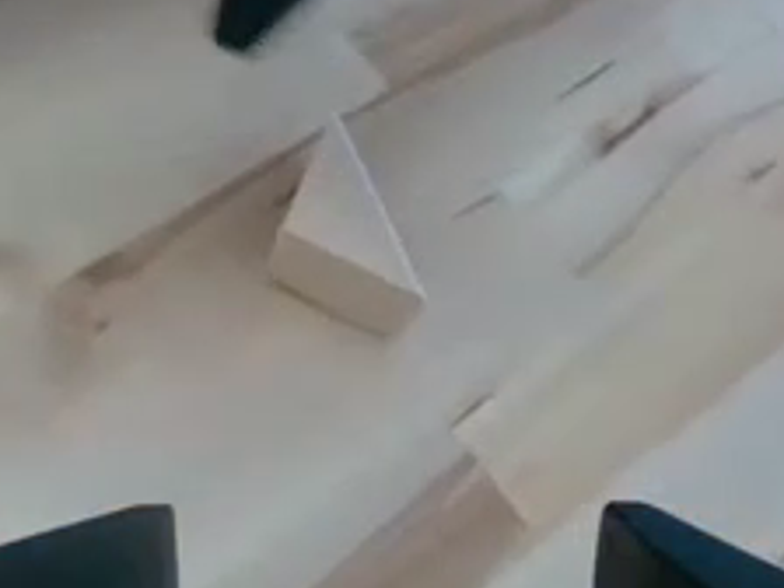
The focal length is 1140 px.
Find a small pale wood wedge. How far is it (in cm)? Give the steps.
Position in the image: (348, 239)
Opposite edges: (271, 271), (387, 213)
Apparent size = sqrt((387 - 271)^2 + (271 - 213)^2) = 130 px
True size: about 3.5 cm
Distance from the camera = focal length * true size / apparent size = 1140 * 3.5 / 130 = 30.7 cm
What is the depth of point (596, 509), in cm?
30.8
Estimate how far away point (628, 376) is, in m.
0.33
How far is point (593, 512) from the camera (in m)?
0.31
